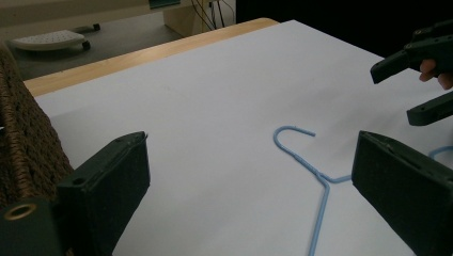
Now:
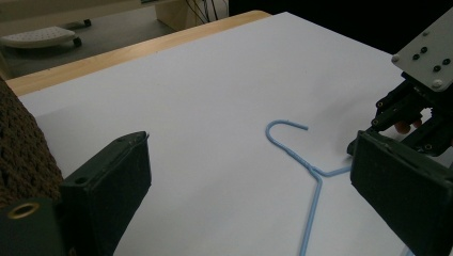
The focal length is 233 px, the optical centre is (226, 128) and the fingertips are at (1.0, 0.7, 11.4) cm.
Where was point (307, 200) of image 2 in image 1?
[315, 205]
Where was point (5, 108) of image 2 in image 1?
[26, 108]
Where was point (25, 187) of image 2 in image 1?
[47, 183]
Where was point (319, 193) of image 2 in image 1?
[327, 199]
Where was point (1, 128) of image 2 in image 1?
[25, 127]
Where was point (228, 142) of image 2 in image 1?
[235, 147]
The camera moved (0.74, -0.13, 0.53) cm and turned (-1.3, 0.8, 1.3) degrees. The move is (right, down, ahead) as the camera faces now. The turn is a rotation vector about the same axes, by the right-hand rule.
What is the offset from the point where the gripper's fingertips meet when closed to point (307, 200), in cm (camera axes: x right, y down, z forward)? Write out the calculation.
Same point in image 1: (315, 205)
Lens distortion: small
Corrected for the turn = (315, 205) rotated by (1.3, -0.8, -1.3) degrees = (312, 197)
Parallax in x = 312 - 307 = 5 px, too small to triangulate
Estimated depth ≈ 24.7 cm
Right of the camera = (x - centre x) * depth / focal length = (307 - 226) * 24.7 / 233 = 8.6 cm
Down from the camera = (y - centre y) * depth / focal length = (200 - 128) * 24.7 / 233 = 7.6 cm
From the fingertips = (right, down, depth) - fingertips = (8.6, 7.6, 24.7) - (1.0, 0.7, 11.4) = (7.6, 6.9, 13.3) cm
Would the fingertips close on that exact spot? no
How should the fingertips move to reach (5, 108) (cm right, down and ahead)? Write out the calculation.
Same point in image 1: (26, 108)
Lens distortion: small
Corrected for the turn = (26, 108) rotated by (1.3, -0.8, -1.3) degrees = (19, 107)
Parallax in x = 19 - 5 = 14 px
Pixels from centre = 19 - 226 = -207 px
Depth = (focal length * move right - pixels from centre * move ahead) / parallax = (233 * 0.74 - (-207) * 0.53) / 14 = (172.42 - (-109.71)) / 14 = 282.13 / 14 = 20.2 cm
Right of the camera ≈ -19.4 cm
Down from the camera ≈ -1.7 cm
From the fingertips = (right, down, depth) - fingertips = (-19.4, -1.7, 20.2) - (1.0, 0.7, 11.4) = (-20.4, -2.4, 8.8) cm
Would the fingertips close on that exact spot? no
